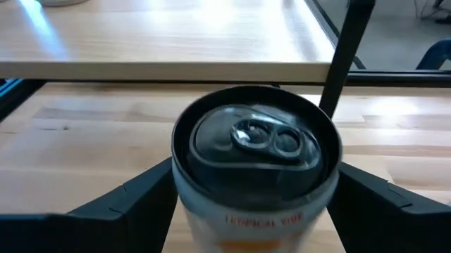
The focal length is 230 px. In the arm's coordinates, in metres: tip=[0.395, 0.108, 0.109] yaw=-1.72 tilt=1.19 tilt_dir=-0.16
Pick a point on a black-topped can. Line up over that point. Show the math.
Black-topped can: at (257, 143)
Spot straight below the gripper: (248, 168)
Error right in the image ≈ 0.000 m
Error up in the image ≈ -0.015 m (as if seen from straight overhead; perspective puts the point's pixel above the landing spot)
Image right, in the arm's axes = (cos(yaw), sin(yaw)) = (cos(-1.72), sin(-1.72)) = (-0.149, -0.989)
Image up, in the arm's axes = (-sin(yaw), cos(yaw)) = (0.989, -0.149)
Move = error right × image right + error up × image up = 0.000 × (-0.149, -0.989) + (-0.015) × (0.989, -0.149) = (-0.015, 0.002) m
Target = tip + move = (0.395, 0.108) + (-0.015, 0.002) = (0.380, 0.110) m
Distance to move = √((-0.015)² + 0.002²) = 0.015 m
Lined up before the move (within 0.02 m)? 0.015 < 0.02, so yes
